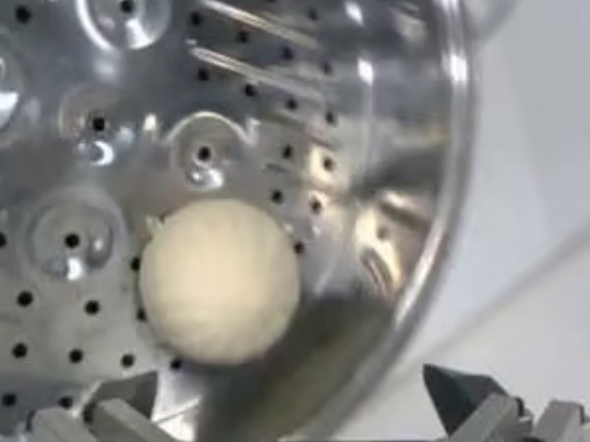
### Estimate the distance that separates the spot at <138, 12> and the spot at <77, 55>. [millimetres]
Around 33 mm, point to point.

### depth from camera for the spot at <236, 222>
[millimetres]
Somewhere near 274 mm.

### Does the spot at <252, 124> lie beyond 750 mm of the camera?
No

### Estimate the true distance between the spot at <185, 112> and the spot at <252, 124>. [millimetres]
My estimate is 34 mm.

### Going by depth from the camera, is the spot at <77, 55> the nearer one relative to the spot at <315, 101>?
Yes

